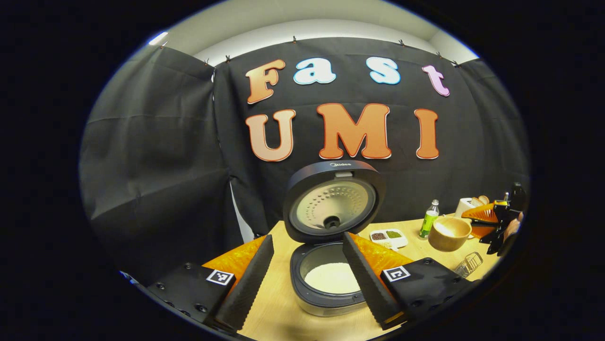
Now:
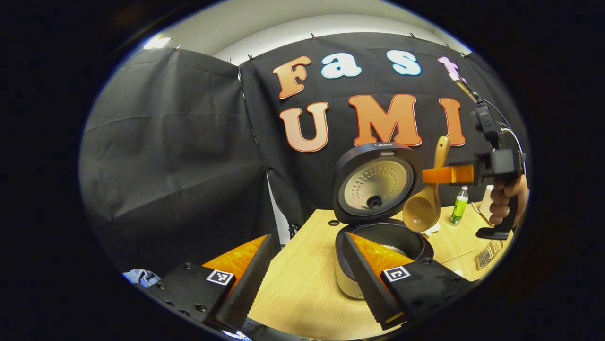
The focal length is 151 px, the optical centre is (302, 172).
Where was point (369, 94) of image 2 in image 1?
[340, 103]
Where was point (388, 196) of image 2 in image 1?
[347, 217]
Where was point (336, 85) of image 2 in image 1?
[307, 92]
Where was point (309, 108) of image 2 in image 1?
[275, 115]
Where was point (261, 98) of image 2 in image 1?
[230, 102]
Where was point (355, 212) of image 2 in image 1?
[310, 232]
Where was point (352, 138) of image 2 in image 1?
[317, 149]
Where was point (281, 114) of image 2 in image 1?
[247, 120]
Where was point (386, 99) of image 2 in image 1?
[357, 108]
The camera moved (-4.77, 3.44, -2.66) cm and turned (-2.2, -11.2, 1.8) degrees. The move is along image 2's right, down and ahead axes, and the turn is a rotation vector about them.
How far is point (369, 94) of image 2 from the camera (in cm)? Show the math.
In image 1: (340, 103)
Lens distortion: too large to triangulate
Estimated depth ≈ 63.8 cm
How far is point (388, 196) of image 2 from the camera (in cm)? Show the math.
In image 1: (347, 217)
Lens distortion: too large to triangulate
Estimated depth ≈ 36.1 cm
